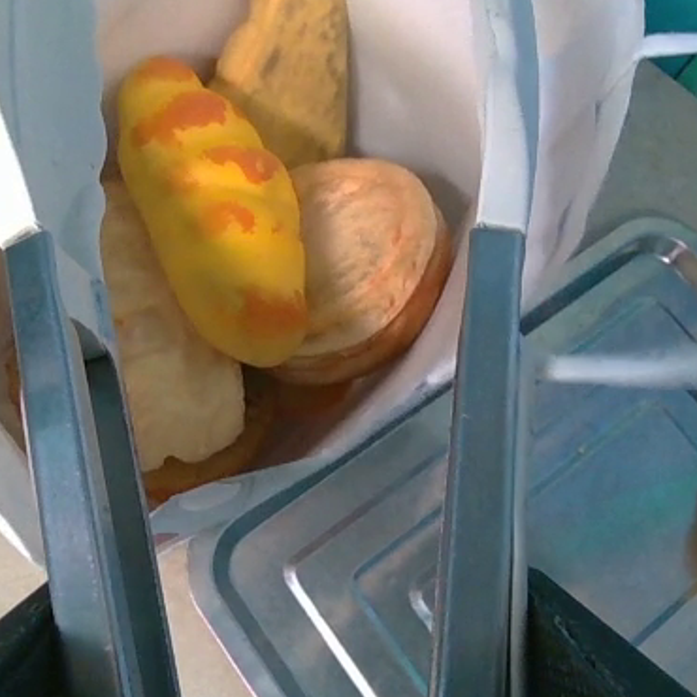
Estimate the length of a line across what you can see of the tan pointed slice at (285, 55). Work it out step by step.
True span ≈ 5.3 cm
Edge pixels: (219, 55), (349, 55)
Span in the image = 349 − 219 = 130 px
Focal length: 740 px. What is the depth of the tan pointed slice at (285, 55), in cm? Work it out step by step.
Depth = focal length × true span ÷ span in the image = 740 × 5.3 ÷ 130 = 30.2 cm
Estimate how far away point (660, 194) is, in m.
0.450
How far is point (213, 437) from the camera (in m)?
0.269
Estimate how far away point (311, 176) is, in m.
0.277
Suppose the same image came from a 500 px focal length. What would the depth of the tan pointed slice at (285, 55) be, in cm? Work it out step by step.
Depth = focal length × true span ÷ span in the image = 500 × 5.3 ÷ 130 = 20.4 cm
